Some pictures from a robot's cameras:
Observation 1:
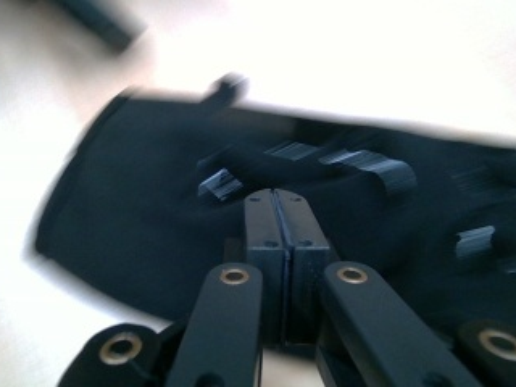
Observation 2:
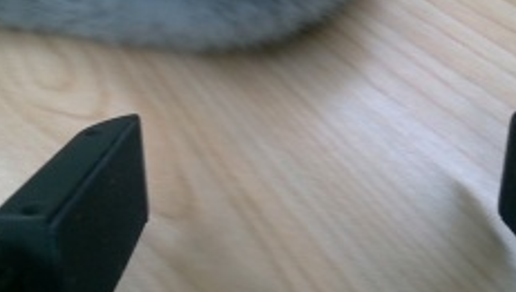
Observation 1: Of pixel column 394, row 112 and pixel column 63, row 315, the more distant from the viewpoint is pixel column 394, row 112.
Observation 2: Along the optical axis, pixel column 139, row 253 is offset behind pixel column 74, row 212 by 1.9 inches.
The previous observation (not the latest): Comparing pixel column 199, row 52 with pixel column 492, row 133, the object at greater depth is pixel column 199, row 52.
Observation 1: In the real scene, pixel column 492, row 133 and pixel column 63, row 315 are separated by 6.9 inches, point to point.
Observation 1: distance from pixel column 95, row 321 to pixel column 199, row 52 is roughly 5.4 inches
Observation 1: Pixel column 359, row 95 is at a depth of 6.5 inches.
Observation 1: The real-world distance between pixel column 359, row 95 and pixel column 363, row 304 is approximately 5.0 inches.
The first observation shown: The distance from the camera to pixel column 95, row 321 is 4.1 inches.
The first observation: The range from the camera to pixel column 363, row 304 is 2.4 inches.
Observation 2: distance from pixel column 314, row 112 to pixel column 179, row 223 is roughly 1.7 inches
